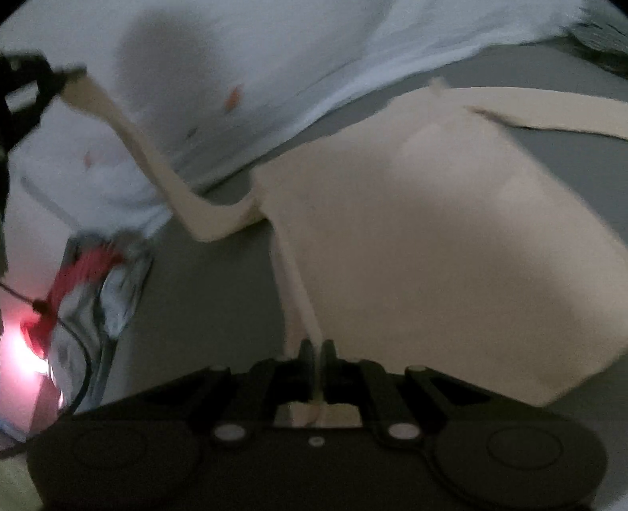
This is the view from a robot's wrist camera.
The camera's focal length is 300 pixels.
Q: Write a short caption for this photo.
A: Robot gripper handling beige fabric
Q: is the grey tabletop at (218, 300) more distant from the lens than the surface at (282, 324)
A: yes
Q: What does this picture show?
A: A black gripper reaches over a beige piece of cloth with long strap-like ends on a grey surface, with white sheeting and a heap of grey and red fabric behind it.
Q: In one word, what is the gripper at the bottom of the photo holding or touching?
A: Fabric
